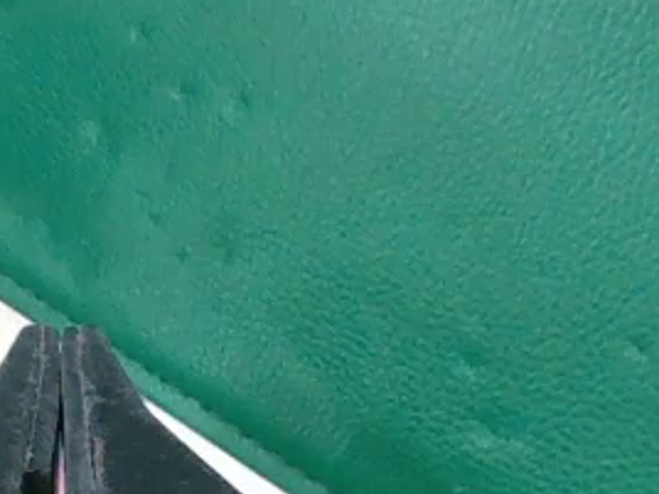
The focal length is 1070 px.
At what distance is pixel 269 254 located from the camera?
189 millimetres

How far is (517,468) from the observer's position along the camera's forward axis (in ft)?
0.591

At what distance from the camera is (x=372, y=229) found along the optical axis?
0.184 metres

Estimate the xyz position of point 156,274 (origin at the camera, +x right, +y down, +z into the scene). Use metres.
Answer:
(-0.032, 0.005, 0.194)

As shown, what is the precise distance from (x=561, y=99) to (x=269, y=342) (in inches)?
2.41

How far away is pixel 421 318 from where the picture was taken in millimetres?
183

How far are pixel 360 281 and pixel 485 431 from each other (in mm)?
31

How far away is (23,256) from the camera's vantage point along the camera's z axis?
0.659 ft

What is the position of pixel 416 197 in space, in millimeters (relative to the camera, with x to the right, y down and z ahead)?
(13, -8, 183)

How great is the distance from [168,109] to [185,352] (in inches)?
1.74

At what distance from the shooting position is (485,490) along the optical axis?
0.181 m

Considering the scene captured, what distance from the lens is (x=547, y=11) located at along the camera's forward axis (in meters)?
0.178

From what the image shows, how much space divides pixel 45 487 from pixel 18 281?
4.70 inches

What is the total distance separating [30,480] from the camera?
3.44 inches

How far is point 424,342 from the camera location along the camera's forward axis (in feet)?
0.600

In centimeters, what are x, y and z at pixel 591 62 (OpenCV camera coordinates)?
(3.8, -2.8, 17.6)

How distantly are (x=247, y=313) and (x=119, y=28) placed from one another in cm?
5.8

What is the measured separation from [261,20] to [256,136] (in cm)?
2.0
